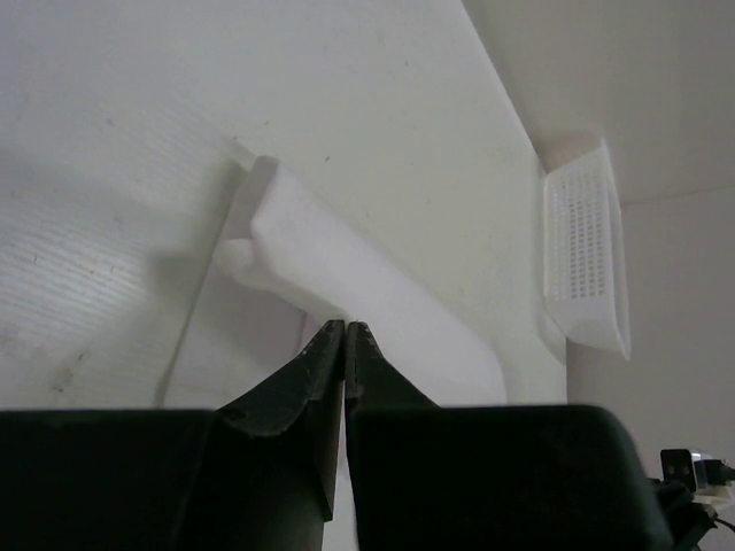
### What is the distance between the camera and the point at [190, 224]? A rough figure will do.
22 cm

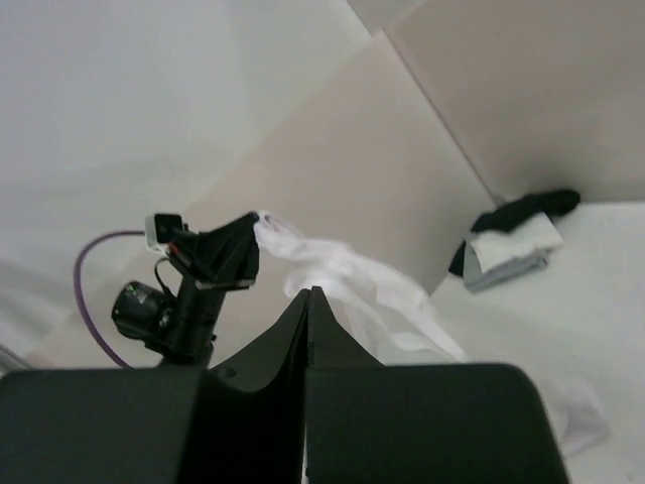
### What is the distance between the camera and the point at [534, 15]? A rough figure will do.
67 cm

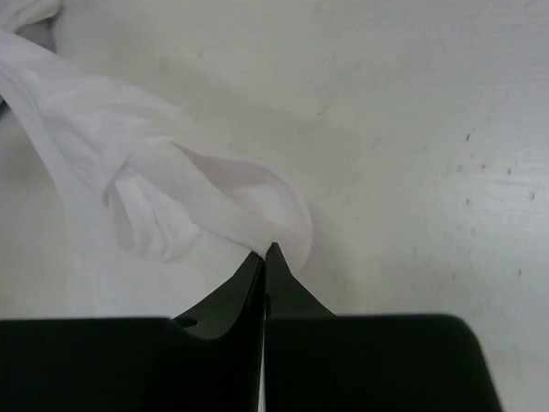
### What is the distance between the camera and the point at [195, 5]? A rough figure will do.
34 cm

